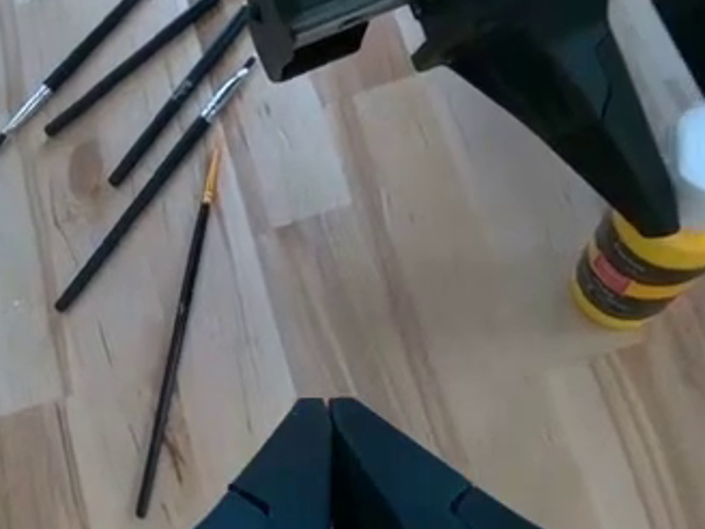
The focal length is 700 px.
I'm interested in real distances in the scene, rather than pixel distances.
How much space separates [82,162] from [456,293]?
17.6 cm

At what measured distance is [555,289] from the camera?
27.0 centimetres

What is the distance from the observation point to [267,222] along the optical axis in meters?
0.29

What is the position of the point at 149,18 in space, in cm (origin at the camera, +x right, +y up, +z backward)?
(-9.9, 11.9, -33.4)

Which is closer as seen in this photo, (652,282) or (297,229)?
(652,282)

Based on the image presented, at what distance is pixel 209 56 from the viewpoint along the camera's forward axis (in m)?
0.32

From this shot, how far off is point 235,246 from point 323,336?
5.4cm

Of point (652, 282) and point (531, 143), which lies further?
point (531, 143)

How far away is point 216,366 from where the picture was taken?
27.0 cm

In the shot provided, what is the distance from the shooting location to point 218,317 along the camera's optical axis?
10.91 inches

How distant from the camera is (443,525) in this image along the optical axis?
0.212 ft

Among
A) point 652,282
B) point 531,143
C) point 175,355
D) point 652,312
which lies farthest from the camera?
point 531,143

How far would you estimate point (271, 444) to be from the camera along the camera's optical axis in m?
0.08

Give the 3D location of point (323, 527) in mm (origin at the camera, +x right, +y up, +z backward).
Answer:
(-3, -25, -64)

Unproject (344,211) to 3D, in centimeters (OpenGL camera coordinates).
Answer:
(-0.4, 2.1, -28.9)

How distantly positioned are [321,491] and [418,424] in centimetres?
19.0

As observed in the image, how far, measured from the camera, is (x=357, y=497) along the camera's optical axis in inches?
3.16

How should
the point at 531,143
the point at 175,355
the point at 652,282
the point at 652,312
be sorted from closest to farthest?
the point at 652,282 → the point at 652,312 → the point at 175,355 → the point at 531,143

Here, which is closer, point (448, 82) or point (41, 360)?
point (41, 360)

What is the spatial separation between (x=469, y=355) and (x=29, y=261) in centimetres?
19.1

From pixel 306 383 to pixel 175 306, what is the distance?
0.06 meters

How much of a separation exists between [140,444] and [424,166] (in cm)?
15.9

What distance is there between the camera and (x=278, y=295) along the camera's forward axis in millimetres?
278
